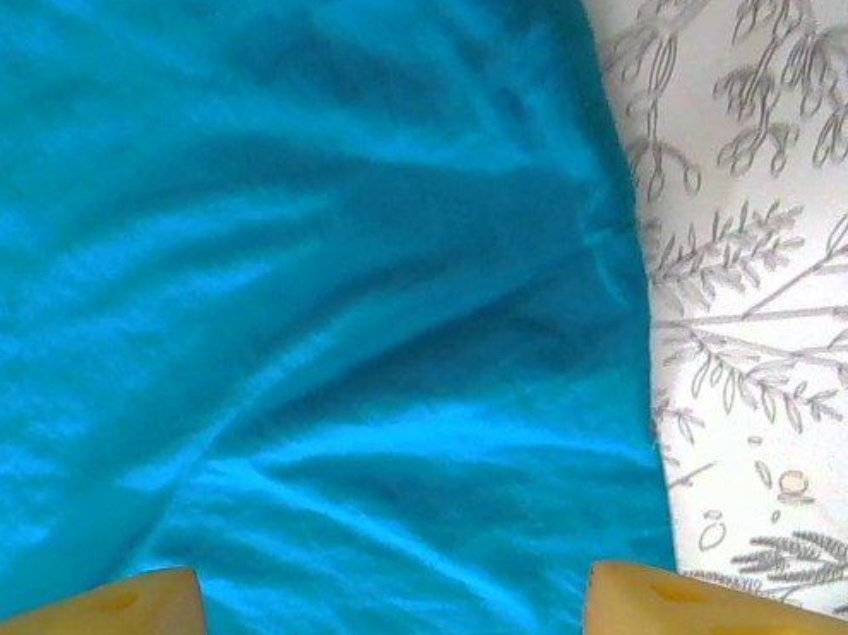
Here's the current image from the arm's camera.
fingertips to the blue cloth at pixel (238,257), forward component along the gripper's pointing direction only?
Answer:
Approx. 10.5cm.
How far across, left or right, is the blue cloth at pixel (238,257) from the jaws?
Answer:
4.0cm left.
